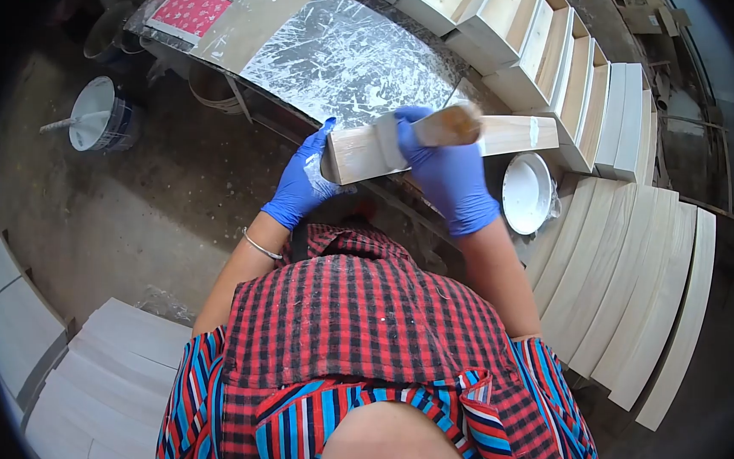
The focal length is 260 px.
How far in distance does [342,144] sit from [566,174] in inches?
34.38

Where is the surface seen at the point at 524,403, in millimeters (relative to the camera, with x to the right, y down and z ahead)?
(115, 126, 135)

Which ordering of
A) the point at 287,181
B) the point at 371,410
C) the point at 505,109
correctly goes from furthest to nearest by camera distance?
the point at 505,109 > the point at 287,181 > the point at 371,410

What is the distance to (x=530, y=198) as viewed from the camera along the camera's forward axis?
2.147 ft

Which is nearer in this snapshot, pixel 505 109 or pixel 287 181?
pixel 287 181

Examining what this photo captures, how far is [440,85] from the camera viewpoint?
53.8cm

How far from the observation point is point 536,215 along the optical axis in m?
0.660

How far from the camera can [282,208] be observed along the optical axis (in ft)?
1.139

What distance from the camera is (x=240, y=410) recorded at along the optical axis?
0.124 m

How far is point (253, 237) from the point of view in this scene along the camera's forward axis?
0.328 meters

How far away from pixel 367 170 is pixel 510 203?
1.594 feet

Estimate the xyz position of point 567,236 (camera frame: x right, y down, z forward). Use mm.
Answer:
(615, 11, 632)

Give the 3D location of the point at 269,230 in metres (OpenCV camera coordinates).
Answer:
(-0.132, 0.001, 0.337)

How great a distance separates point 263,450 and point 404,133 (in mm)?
274

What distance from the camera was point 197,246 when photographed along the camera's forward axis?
3.448 ft

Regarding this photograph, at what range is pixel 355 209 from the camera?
1.147m

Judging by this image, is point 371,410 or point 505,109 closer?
point 371,410

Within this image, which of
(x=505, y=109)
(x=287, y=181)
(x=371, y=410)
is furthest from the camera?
(x=505, y=109)

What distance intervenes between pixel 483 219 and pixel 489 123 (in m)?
0.289

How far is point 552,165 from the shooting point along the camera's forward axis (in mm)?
756

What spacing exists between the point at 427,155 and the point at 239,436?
0.860 feet

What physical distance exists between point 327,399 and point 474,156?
0.249 m
